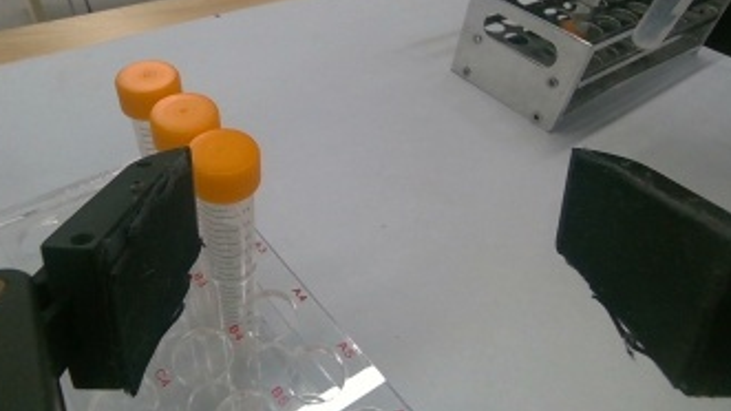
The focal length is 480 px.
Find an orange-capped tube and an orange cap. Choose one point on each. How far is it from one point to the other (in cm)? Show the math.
Orange-capped tube: pixel (184, 113), depth ≈ 14.5 cm
Orange cap: pixel (226, 153), depth ≈ 13.3 cm
Difference in the image plane ≈ 2.0 cm
Depth difference = 14.5 - 13.3 = 1.2 cm
Distance = √(difference in the image plane² + depth difference²) = √(2.0² + 1.2²) = 2.3 cm
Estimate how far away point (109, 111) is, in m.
0.336
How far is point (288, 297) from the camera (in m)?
0.161
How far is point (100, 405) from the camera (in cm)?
13.1
